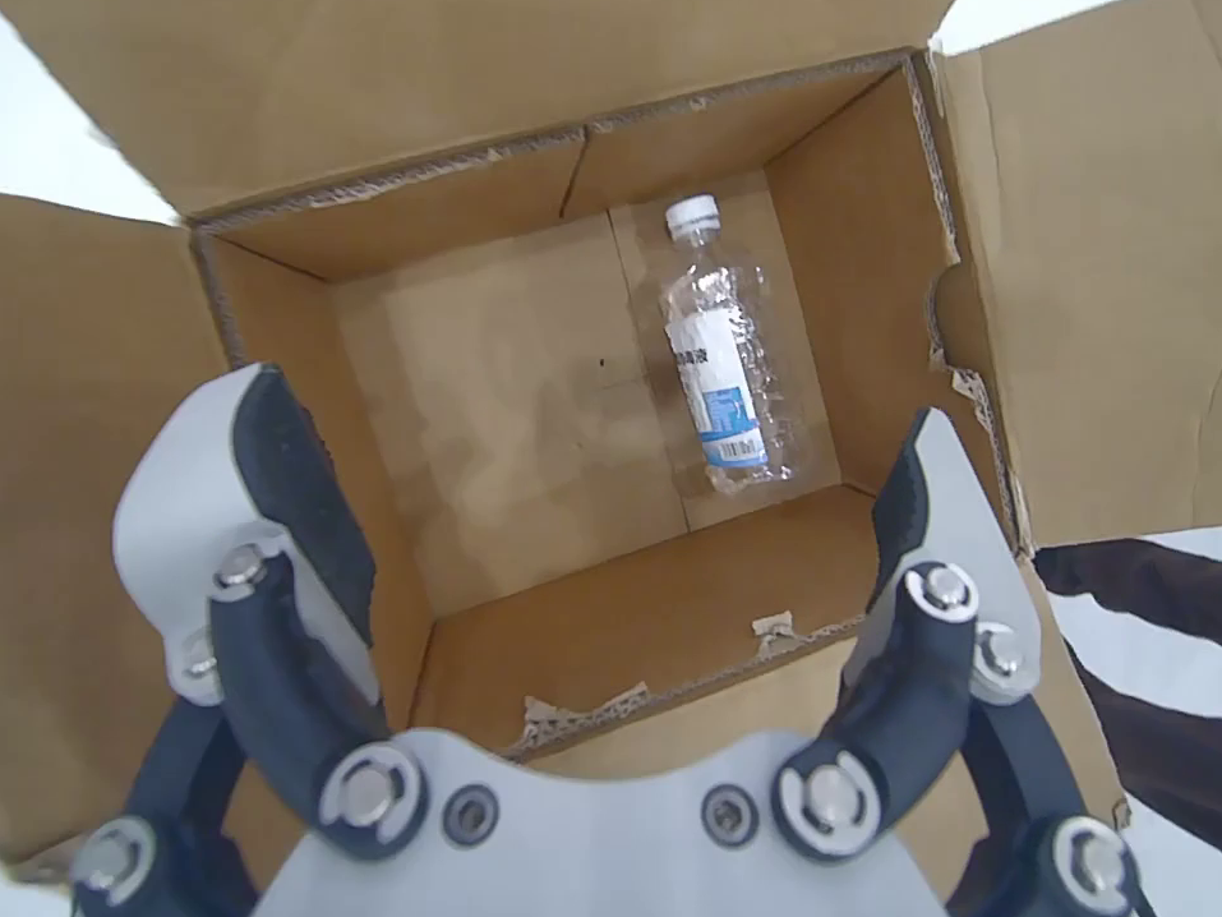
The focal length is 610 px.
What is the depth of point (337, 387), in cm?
32.7
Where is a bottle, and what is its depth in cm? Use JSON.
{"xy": [718, 296], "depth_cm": 35.2}
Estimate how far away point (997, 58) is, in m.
0.247
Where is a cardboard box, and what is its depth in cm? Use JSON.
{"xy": [418, 1], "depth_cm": 17.4}
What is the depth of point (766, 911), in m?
0.051
